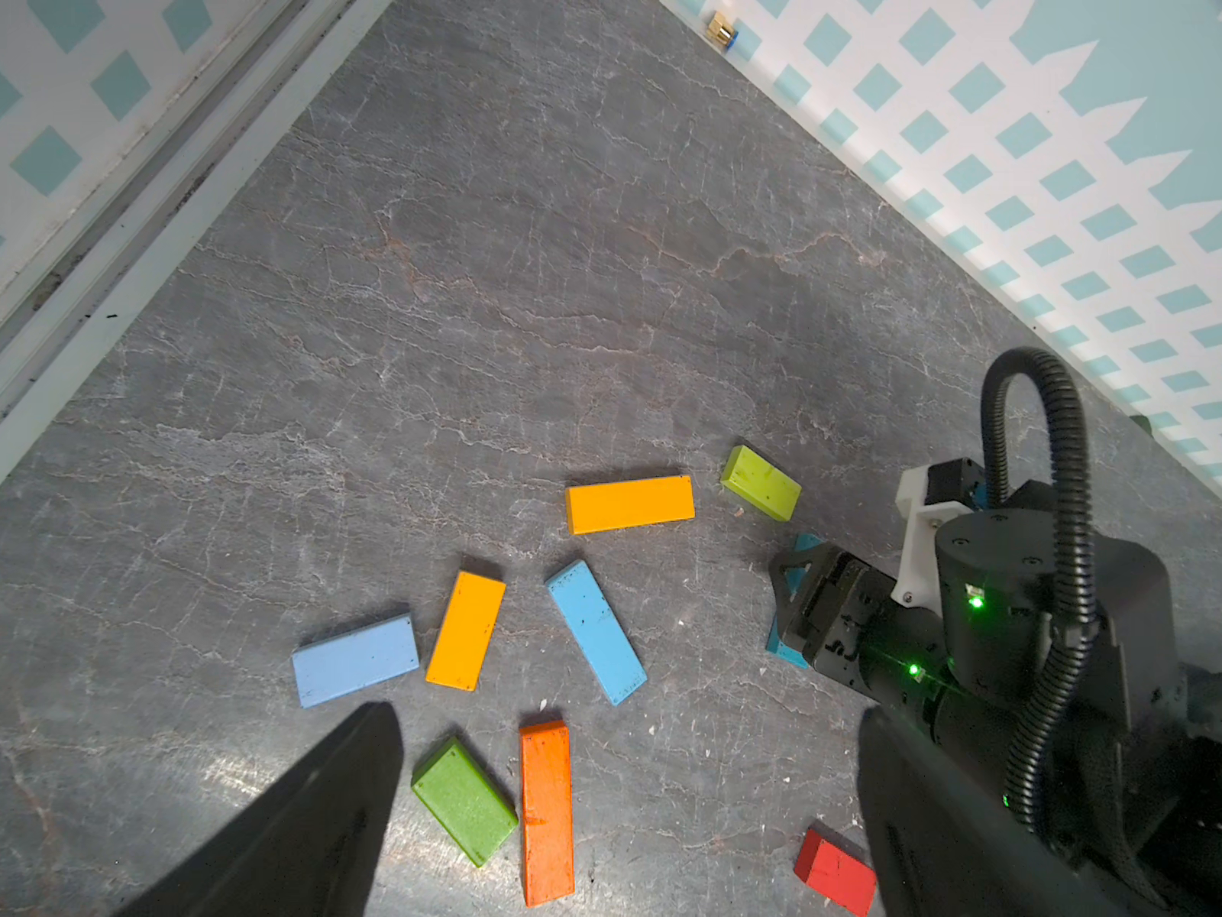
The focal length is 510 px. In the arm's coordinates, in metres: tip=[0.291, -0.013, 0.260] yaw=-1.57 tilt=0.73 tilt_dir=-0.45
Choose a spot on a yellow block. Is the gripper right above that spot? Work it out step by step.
Yellow block: at (467, 628)
Spot straight below the gripper: (486, 600)
Offset right in the image ≈ -0.010 m
Offset up in the image ≈ -0.015 m
Image right, in the arm's axes = (cos(yaw), sin(yaw)) = (cos(-1.57), sin(-1.57)) = (0.001, -1.000)
Image up, in the arm's axes = (-sin(yaw), cos(yaw)) = (1.000, 0.001)
Move = offset right * image right + offset up * image up = -0.010 * (0.001, -1.000) + (-0.015) * (1.000, 0.001) = (-0.015, 0.010) m
Goal = tip + move = (0.291, -0.013) + (-0.015, 0.010) = (0.276, -0.003) m
Length of the move = sqrt((-0.015)^2 + 0.010^2) = 0.018 m
Lined up (within 0.02 m)? 0.018 < 0.02, so yes
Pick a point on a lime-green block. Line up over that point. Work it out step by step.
Lime-green block: at (457, 794)
Spot straight below the gripper: (486, 600)
Offset right in the image ≈ -0.011 m
Offset up in the image ≈ -0.100 m
Image right, in the arm's axes = (cos(yaw), sin(yaw)) = (cos(-1.57), sin(-1.57)) = (0.001, -1.000)
Image up, in the arm's axes = (-sin(yaw), cos(yaw)) = (1.000, 0.001)
Move = offset right * image right + offset up * image up = -0.011 * (0.001, -1.000) + (-0.100) * (1.000, 0.001) = (-0.100, 0.011) m
Goal = tip + move = (0.291, -0.013) + (-0.100, 0.011) = (0.191, -0.002) m
Length of the move = sqrt((-0.100)^2 + 0.011^2) = 0.101 m
Already lined up (within 0.02 m)? 0.101 >= 0.02, so no
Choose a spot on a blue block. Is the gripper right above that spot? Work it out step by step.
Blue block: at (605, 644)
Spot straight below the gripper: (486, 600)
Offset right in the image ≈ 0.076 m
Offset up in the image ≈ -0.029 m
Image right, in the arm's axes = (cos(yaw), sin(yaw)) = (cos(-1.57), sin(-1.57)) = (0.001, -1.000)
Image up, in the arm's axes = (-sin(yaw), cos(yaw)) = (1.000, 0.001)
Move = offset right * image right + offset up * image up = 0.076 * (0.001, -1.000) + (-0.029) * (1.000, 0.001) = (-0.029, -0.076) m
Goal = tip + move = (0.291, -0.013) + (-0.029, -0.076) = (0.262, -0.089) m
Length of the move = sqrt((-0.029)^2 + (-0.076)^2) = 0.081 m
Lined up (within 0.02 m)? 0.081 >= 0.02, so no
